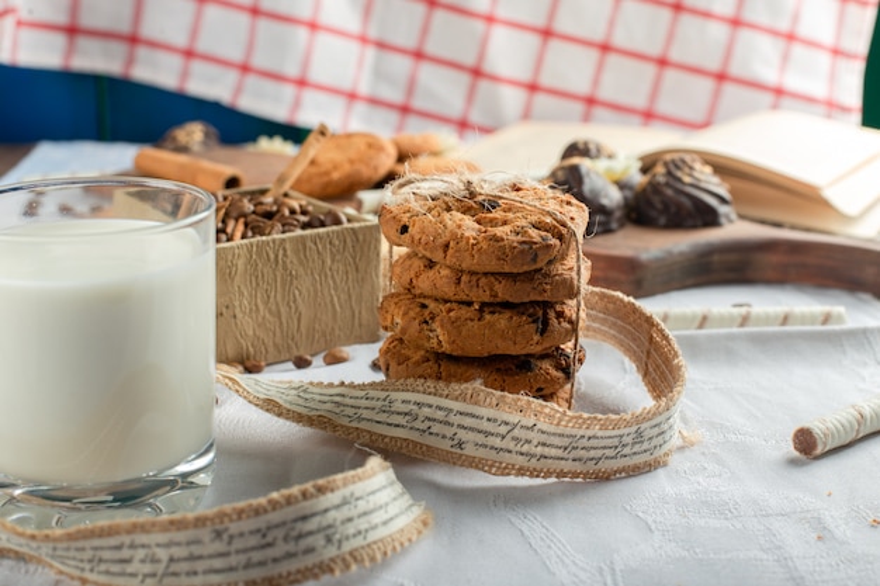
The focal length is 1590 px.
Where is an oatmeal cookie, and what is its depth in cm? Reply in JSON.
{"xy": [481, 222], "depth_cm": 50.4}
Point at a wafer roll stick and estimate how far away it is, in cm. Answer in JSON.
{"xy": [749, 316], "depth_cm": 61.5}
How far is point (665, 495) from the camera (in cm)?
48.8
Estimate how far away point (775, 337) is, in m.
0.601
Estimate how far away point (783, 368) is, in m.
0.587
